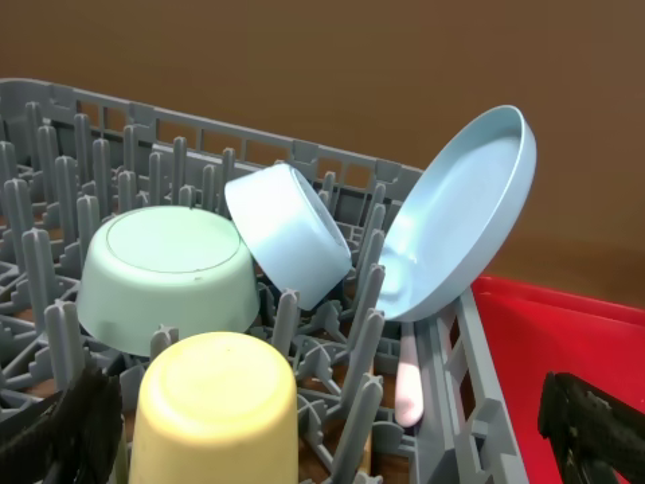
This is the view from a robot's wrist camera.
[request] Is the cup @ x=215, y=409 still farther away than 6.7 centimeters along the line the tool tip is pointing?
[reply] No
[request] In the gripper frame, where vertically is the cup @ x=215, y=409 compared with the gripper's line of pointing?
[reply] The up/down offset of the cup @ x=215, y=409 from the tool axis, in the gripper's frame, is 4.5 centimeters down.
[request] How far should the end effector advance along its axis to be level with the plate @ x=461, y=217?
[reply] The remaining forward travel before the fingers are even with the plate @ x=461, y=217 is 25.3 centimeters.
[request] Could you work out how far sideways the hand has to go to line up with the pale handle @ x=410, y=391?
[reply] Centering the tool tip on the pale handle @ x=410, y=391 calls for a sideways translation of 5.1 centimeters to the right.
[request] Am I to the right of the cup @ x=215, y=409, meaning I should slide left?
[reply] Yes
